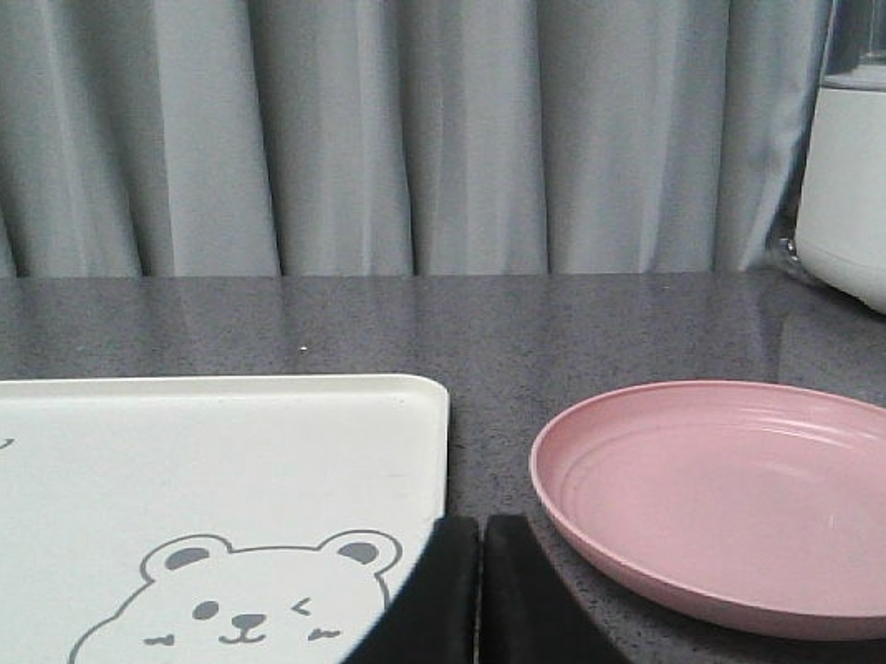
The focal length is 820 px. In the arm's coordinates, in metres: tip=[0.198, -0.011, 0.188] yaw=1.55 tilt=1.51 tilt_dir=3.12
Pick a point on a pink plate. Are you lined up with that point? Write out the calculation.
Pink plate: pixel (765, 509)
Going straight down, the gripper lands: below the image
Gap right in the image: about 0.127 m
Gap up in the image: about 0.209 m
Image right, in the arm's axes = (cos(yaw), sin(yaw)) = (cos(1.55), sin(1.55)) = (0.021, 1.000)
Image up, in the arm's axes = (-sin(yaw), cos(yaw)) = (-1.000, 0.021)
Move = gap right * image right + gap up * image up = 0.127 * (0.021, 1.000) + 0.209 * (-1.000, 0.021) = (-0.206, 0.131) m
Goal = tip + move = (0.198, -0.011) + (-0.206, 0.131) = (-0.008, 0.120) m
Length of the move = sqrt((-0.206)^2 + 0.131^2) = 0.244 m
Lined up (within 0.02 m)? 0.244 >= 0.02, so no
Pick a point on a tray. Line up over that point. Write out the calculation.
Tray: pixel (179, 545)
Going straight down, the gripper lands: below the image
Gap right in the image: about -0.127 m
Gap up in the image: about 0.190 m
Image right, in the arm's axes = (cos(yaw), sin(yaw)) = (cos(1.55), sin(1.55)) = (0.021, 1.000)
Image up, in the arm's axes = (-sin(yaw), cos(yaw)) = (-1.000, 0.021)
Move = gap right * image right + gap up * image up = -0.127 * (0.021, 1.000) + 0.190 * (-1.000, 0.021) = (-0.193, -0.123) m
Goal = tip + move = (0.198, -0.011) + (-0.193, -0.123) = (0.005, -0.134) m
Length of the move = sqrt((-0.193)^2 + (-0.123)^2) = 0.229 m
Lined up already (within 0.02 m)? 0.229 >= 0.02, so no
